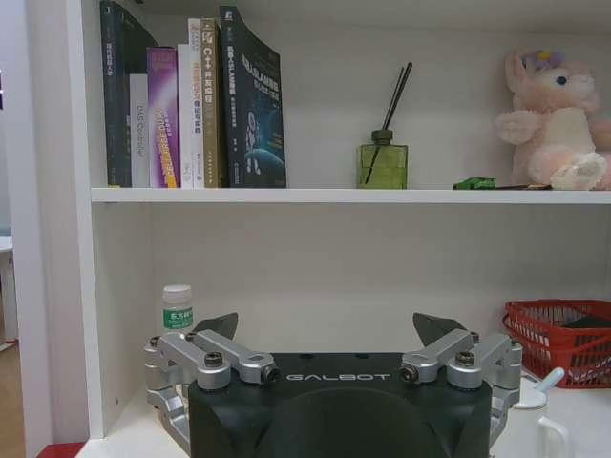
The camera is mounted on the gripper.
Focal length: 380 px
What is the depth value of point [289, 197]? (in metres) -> 0.442
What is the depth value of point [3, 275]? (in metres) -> 2.681
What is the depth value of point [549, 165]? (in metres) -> 0.605
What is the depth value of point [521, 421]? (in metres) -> 0.434
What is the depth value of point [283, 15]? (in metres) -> 0.681
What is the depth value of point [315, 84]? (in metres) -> 0.725
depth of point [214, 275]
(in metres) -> 0.749
